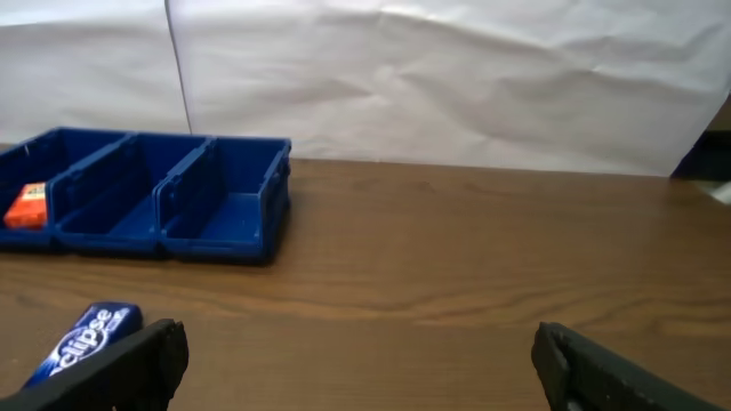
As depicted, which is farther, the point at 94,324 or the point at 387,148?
the point at 387,148

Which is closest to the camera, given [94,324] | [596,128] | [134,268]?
[94,324]

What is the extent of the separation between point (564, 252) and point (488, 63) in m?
0.287

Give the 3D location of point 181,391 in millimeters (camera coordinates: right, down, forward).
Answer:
(-128, 128, 260)

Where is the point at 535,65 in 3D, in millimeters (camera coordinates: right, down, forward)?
(248, -207, 537)

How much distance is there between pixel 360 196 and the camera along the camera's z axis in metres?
0.520

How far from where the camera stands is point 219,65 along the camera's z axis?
21.46 inches

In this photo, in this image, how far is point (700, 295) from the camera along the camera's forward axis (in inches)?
14.77

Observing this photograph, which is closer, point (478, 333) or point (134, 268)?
point (478, 333)

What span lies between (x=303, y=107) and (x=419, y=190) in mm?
218

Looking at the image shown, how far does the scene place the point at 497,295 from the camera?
0.361 m

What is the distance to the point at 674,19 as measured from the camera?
50.7 cm

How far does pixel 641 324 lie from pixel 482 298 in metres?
0.141

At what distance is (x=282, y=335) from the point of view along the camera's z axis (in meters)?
0.308

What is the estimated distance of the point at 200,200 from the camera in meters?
0.420

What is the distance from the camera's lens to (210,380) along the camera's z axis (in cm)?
26.8

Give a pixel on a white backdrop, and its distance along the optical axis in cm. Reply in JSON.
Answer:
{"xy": [458, 79], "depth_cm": 54.9}

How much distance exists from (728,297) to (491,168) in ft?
1.081
